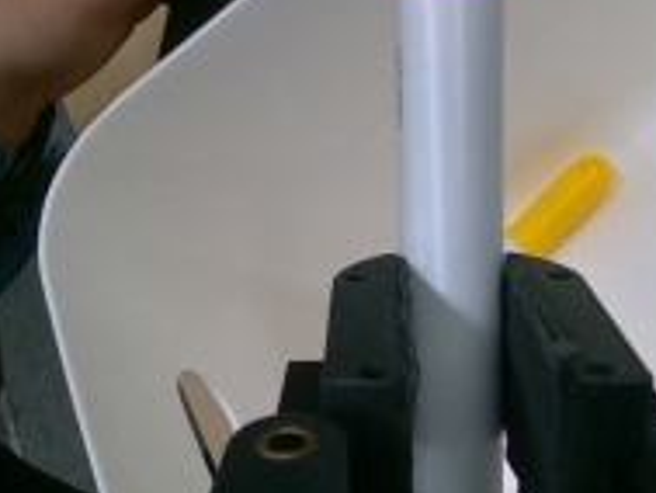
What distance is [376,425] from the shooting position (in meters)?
0.072

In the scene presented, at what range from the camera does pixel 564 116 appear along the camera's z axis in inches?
10.46

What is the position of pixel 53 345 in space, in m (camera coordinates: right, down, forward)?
(-0.429, 0.157, 1.223)

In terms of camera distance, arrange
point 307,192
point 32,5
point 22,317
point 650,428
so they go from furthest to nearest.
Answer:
point 22,317 → point 32,5 → point 307,192 → point 650,428

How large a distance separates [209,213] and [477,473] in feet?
0.478

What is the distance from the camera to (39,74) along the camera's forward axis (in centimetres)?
32.6

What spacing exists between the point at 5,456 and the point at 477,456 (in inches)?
18.29

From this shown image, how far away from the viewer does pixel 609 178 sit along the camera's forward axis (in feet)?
0.885

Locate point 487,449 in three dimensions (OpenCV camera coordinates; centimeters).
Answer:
(2.0, 2.5, 9.2)

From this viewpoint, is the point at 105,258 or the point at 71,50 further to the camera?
the point at 71,50

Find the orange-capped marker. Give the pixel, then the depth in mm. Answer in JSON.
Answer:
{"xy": [449, 161], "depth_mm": 92}

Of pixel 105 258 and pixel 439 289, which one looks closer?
pixel 439 289

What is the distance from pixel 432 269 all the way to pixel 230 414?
5.20 inches

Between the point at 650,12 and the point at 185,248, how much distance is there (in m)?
0.171

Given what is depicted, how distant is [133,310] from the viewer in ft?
0.654

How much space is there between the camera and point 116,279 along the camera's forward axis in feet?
0.653

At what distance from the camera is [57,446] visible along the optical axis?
1133 millimetres

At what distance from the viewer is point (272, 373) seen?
0.245 metres
